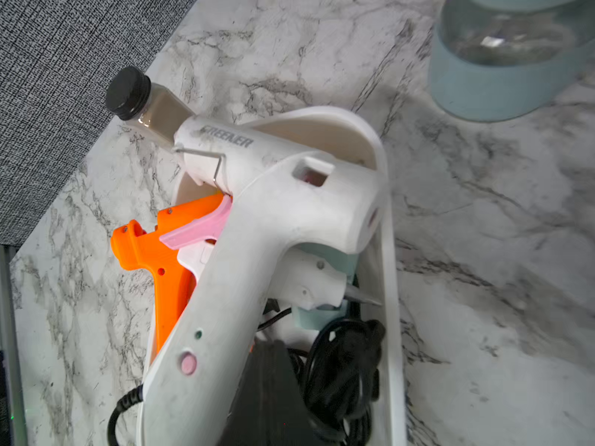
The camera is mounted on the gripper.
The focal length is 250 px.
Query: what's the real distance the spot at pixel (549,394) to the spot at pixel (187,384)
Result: 191 millimeters.
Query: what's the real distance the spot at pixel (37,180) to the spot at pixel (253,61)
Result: 461 millimeters.
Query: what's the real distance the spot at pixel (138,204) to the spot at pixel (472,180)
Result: 362 millimeters.
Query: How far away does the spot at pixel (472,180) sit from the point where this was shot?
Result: 194 millimeters.
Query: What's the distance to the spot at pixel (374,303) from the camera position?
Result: 139 millimeters.
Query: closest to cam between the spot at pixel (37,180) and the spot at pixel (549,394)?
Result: The spot at pixel (549,394).
